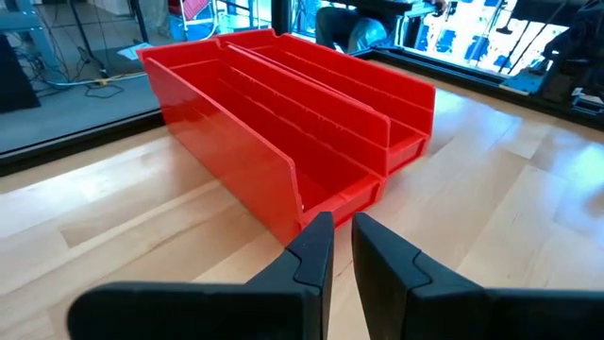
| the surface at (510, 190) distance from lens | 350 mm |
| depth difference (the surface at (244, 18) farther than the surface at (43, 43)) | 1344 mm |
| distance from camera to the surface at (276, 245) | 267 mm |
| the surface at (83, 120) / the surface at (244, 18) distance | 2576 mm |
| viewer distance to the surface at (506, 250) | 277 mm |
